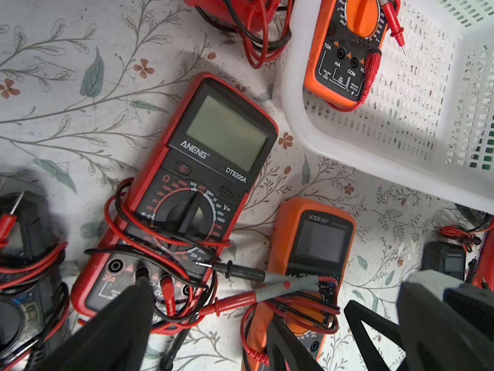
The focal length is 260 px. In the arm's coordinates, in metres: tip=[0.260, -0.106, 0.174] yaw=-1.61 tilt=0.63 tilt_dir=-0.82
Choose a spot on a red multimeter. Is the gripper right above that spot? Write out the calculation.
Red multimeter: pixel (189, 191)
Spot straight below the gripper: (198, 210)
Offset right in the picture ≈ -0.007 m
Offset up in the picture ≈ 0.015 m
Picture right, in the arm's axes = (cos(yaw), sin(yaw)) = (cos(-1.61), sin(-1.61)) = (-0.039, -0.999)
Picture up, in the arm's axes = (-sin(yaw), cos(yaw)) = (0.999, -0.039)
Move = offset right × picture right + offset up × picture up = -0.007 × (-0.039, -0.999) + 0.015 × (0.999, -0.039) = (0.015, 0.006) m
New position = tip + move = (0.260, -0.106) + (0.015, 0.006) = (0.275, -0.100) m
Distance to move = √(0.015² + 0.006²) = 0.016 m
Lined up (within 0.02 m)? 0.016 < 0.02, so yes
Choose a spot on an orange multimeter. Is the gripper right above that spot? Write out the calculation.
Orange multimeter: pixel (314, 229)
Spot straight below the gripper: (198, 210)
Offset right in the picture ≈ 0.108 m
Offset up in the picture ≈ -0.030 m
Picture right, in the arm's axes = (cos(yaw), sin(yaw)) = (cos(-1.61), sin(-1.61)) = (-0.039, -0.999)
Picture up, in the arm's axes = (-sin(yaw), cos(yaw)) = (0.999, -0.039)
Move = offset right × picture right + offset up × picture up = 0.108 × (-0.039, -0.999) + (-0.030) × (0.999, -0.039) = (-0.034, -0.107) m
New position = tip + move = (0.260, -0.106) + (-0.034, -0.107) = (0.226, -0.213) m
Distance to move = √((-0.034)² + (-0.107)²) = 0.112 m
Lined up (within 0.02 m)? 0.112 ≥ 0.02, so no
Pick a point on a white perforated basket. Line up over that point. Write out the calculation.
White perforated basket: pixel (447, 130)
Spot straight below the gripper: (198, 210)
Offset right in the picture ≈ 0.353 m
Offset up in the picture ≈ 0.059 m
Picture right, in the arm's axes = (cos(yaw), sin(yaw)) = (cos(-1.61), sin(-1.61)) = (-0.039, -0.999)
Picture up, in the arm's axes = (-sin(yaw), cos(yaw)) = (0.999, -0.039)
Move = offset right × picture right + offset up × picture up = 0.353 × (-0.039, -0.999) + 0.059 × (0.999, -0.039) = (0.045, -0.355) m
New position = tip + move = (0.260, -0.106) + (0.045, -0.355) = (0.305, -0.461) m
Distance to move = √(0.045² + (-0.355)²) = 0.358 m
Lined up already (within 0.02 m)? 0.358 ≥ 0.02, so no
